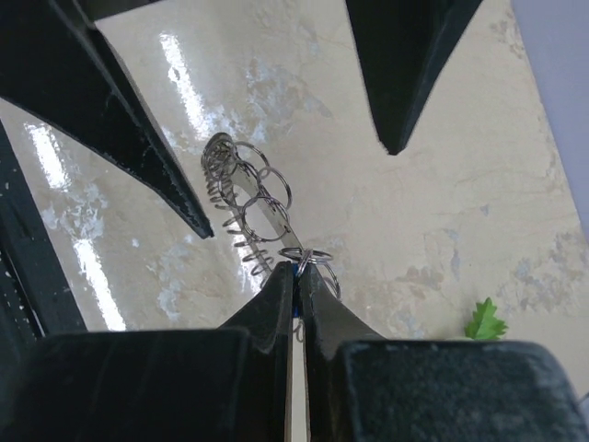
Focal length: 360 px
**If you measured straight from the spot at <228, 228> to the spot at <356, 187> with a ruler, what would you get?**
The spot at <228, 228> and the spot at <356, 187> sit about 6.6 inches from each other.

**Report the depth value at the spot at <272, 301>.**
Looking through the camera, the spot at <272, 301> is about 3.9 inches away.

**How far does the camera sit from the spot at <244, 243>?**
The distance from the camera to the spot at <244, 243> is 16.2 inches.

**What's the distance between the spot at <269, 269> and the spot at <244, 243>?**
Measured point to point, the spot at <269, 269> and the spot at <244, 243> are 1.6 inches apart.

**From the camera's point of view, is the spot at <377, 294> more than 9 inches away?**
yep

